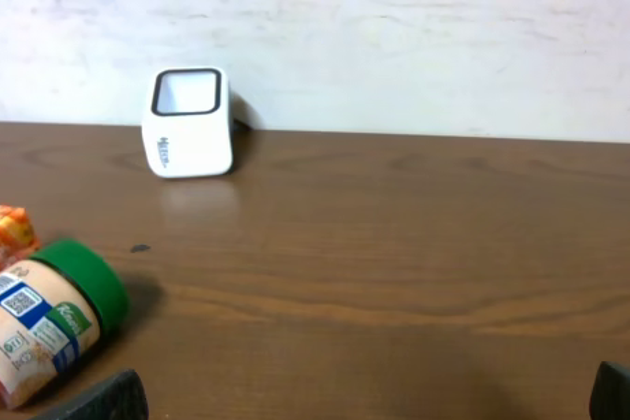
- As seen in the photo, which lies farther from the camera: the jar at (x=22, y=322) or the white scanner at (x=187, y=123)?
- In terms of distance to the camera, between the jar at (x=22, y=322) and the white scanner at (x=187, y=123) the larger belongs to the white scanner.
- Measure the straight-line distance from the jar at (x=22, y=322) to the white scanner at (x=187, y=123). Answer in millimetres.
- The distance from the jar at (x=22, y=322) to the white scanner at (x=187, y=123) is 264 mm.
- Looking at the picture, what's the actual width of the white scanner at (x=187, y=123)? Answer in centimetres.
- The real-world width of the white scanner at (x=187, y=123) is close to 8.9 cm.
